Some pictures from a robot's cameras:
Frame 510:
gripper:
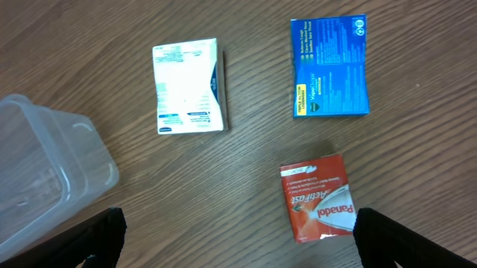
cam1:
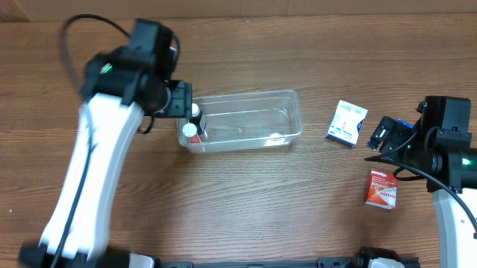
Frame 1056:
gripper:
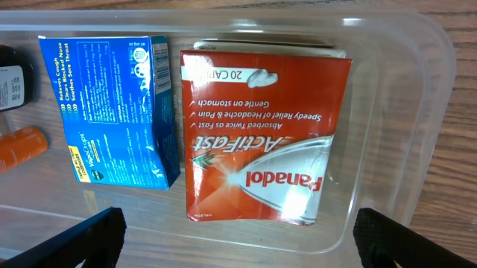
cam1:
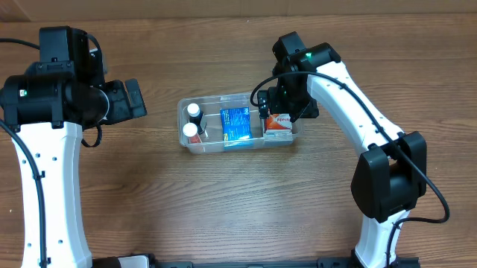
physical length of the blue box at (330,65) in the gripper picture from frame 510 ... 0.113 meters
